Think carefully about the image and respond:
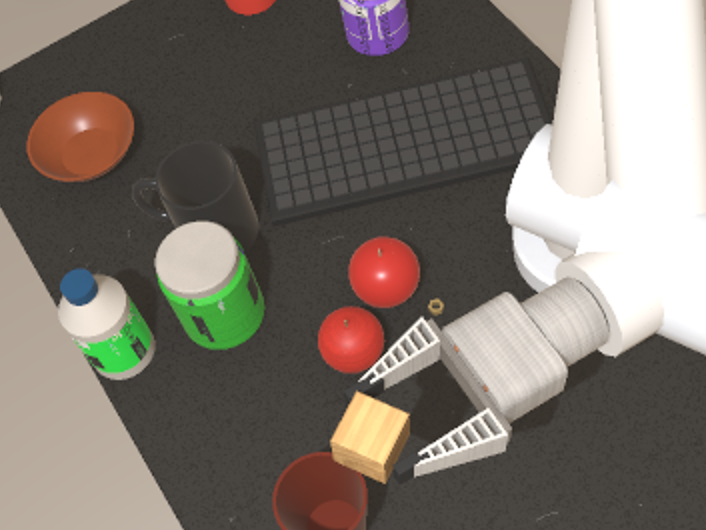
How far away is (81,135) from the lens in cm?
124.5

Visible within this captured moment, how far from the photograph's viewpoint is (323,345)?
103.1cm

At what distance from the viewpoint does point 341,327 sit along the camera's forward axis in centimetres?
102.4

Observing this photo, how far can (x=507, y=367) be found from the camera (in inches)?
29.42

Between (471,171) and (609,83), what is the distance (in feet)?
1.17

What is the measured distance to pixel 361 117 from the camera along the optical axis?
3.899 ft

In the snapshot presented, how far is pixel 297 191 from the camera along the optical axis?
3.793 feet

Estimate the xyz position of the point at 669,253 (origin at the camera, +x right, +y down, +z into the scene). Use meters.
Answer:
(0.211, -0.008, 0.760)

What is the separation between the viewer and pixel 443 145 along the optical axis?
3.793ft

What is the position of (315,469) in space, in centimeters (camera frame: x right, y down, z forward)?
(-3.1, 16.9, 95.4)

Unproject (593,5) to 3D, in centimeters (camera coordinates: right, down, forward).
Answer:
(17.7, -19.2, 83.2)

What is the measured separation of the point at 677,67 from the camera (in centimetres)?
76.4

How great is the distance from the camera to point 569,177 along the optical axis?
95.6cm
